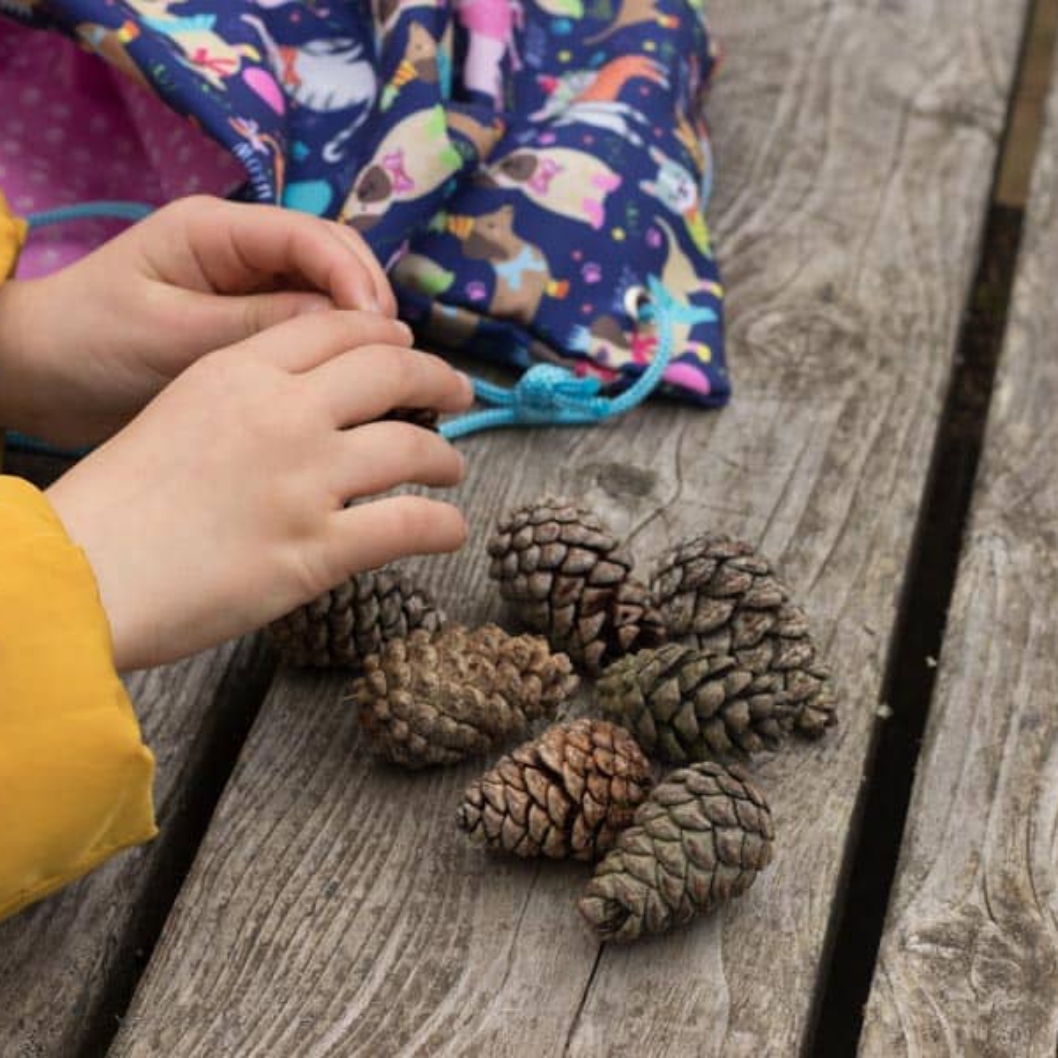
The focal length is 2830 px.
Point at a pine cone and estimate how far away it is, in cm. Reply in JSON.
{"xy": [457, 692], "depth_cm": 68.5}
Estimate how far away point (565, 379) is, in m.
0.783
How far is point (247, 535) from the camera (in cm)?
68.3
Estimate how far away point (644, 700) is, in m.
0.689
